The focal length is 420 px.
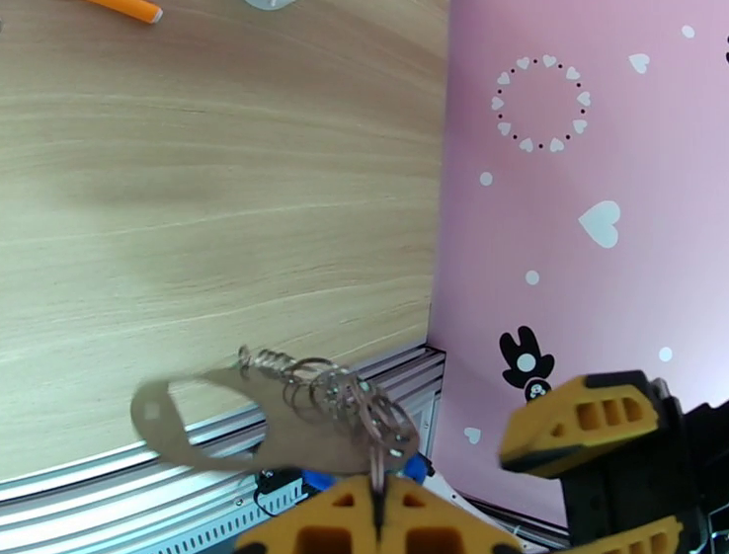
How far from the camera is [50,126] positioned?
21.1cm

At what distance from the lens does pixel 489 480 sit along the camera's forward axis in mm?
686

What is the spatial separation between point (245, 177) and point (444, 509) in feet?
1.114

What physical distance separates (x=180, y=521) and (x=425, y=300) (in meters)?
0.465

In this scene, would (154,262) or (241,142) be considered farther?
(241,142)

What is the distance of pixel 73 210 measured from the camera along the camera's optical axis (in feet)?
0.790

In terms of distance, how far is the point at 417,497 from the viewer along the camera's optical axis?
3.03 inches

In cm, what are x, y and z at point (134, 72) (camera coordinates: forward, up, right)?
(25.2, 16.1, -18.1)

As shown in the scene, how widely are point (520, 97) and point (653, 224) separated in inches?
11.51

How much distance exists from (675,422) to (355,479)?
132 millimetres

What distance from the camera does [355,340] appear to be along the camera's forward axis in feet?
1.692

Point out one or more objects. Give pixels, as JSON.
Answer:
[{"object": "flat brown tag", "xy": [177, 430]}]

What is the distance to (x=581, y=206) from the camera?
1.816 feet

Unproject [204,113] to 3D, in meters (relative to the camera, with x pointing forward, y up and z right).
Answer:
(0.311, 0.139, -0.136)

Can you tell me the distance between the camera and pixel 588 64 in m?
0.507

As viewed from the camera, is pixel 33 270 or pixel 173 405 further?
pixel 173 405

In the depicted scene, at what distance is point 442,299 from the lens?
724 mm

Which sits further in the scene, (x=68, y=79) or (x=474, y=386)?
(x=474, y=386)
